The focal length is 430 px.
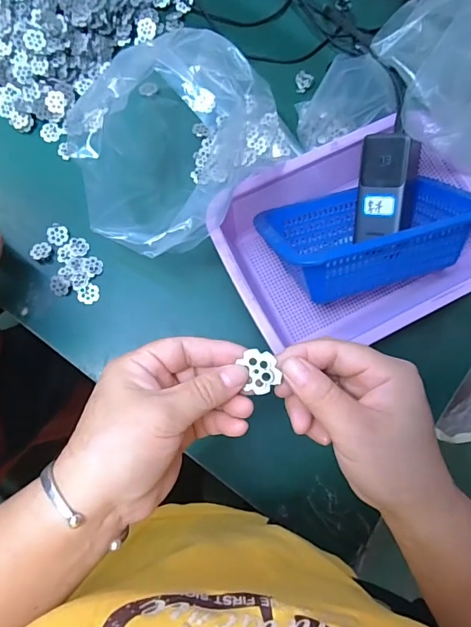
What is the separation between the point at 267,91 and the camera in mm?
583

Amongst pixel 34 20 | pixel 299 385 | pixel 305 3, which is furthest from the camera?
pixel 305 3

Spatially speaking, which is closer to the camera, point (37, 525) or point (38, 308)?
point (37, 525)

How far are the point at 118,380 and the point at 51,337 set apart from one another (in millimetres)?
321

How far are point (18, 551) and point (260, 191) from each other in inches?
16.72

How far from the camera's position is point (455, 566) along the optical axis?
227 millimetres

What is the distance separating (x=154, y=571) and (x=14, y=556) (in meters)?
0.076

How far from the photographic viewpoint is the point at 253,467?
49.2 centimetres

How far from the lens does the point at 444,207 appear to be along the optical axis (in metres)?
0.483

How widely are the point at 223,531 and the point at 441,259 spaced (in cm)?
35.2

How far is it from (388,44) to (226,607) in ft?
1.779

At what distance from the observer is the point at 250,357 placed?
0.248 m

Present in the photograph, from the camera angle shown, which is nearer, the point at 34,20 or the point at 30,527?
the point at 30,527

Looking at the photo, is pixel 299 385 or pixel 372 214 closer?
pixel 299 385

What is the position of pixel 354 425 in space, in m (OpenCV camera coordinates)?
(0.062, 0.058, 0.224)

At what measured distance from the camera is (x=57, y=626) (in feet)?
0.595

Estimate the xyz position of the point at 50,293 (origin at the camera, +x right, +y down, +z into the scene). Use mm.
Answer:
(-225, -25, 521)

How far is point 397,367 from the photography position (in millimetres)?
237

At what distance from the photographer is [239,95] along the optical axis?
1.898 feet

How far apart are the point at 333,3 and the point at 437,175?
319mm

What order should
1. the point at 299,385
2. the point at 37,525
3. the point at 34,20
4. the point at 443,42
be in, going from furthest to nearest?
the point at 34,20 → the point at 443,42 → the point at 299,385 → the point at 37,525

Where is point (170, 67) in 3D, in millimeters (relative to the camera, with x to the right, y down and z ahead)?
(-87, -331, 576)

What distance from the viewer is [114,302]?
526 mm
